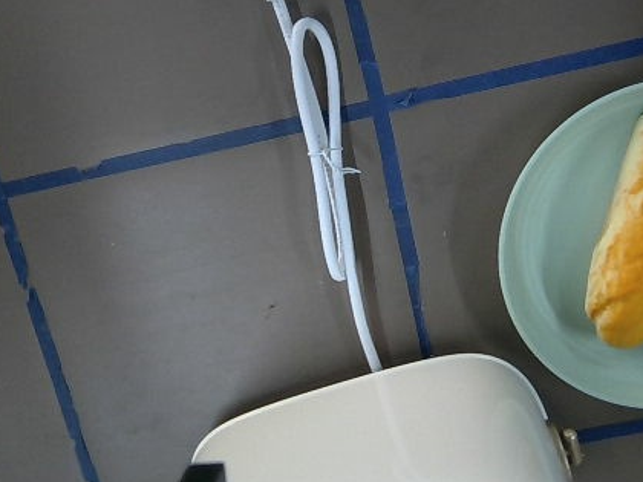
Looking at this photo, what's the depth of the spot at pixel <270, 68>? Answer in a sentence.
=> From the viewpoint of this photo, the spot at pixel <270, 68> is 42.1 cm away.
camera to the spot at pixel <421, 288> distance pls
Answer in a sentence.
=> The spot at pixel <421, 288> is at a depth of 44.4 cm.
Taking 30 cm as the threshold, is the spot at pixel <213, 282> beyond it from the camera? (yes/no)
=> yes
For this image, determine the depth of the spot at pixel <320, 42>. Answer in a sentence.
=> In this image, the depth of the spot at pixel <320, 42> is roughly 40.6 cm.
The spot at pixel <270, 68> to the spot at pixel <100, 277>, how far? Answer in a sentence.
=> Going straight from the spot at pixel <270, 68> to the spot at pixel <100, 277> covers 17.4 cm.
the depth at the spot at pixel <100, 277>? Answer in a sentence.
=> Measured from the camera, the spot at pixel <100, 277> is 46.9 cm away.
